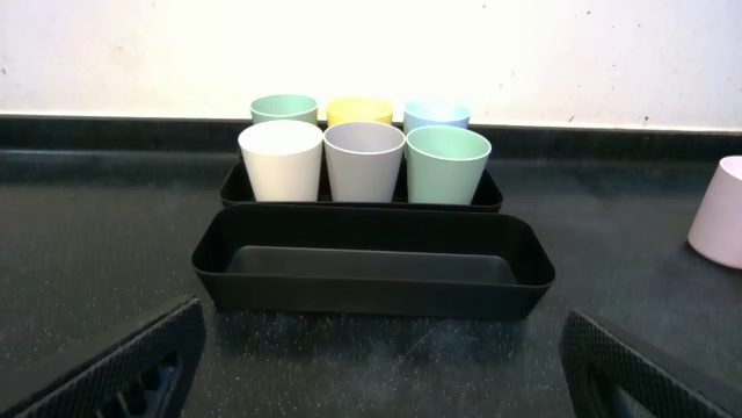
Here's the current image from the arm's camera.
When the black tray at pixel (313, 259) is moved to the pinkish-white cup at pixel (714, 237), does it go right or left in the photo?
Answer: Right
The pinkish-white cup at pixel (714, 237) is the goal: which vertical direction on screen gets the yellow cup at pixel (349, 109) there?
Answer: Down
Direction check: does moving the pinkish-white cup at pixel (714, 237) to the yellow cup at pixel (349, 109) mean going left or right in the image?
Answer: Left
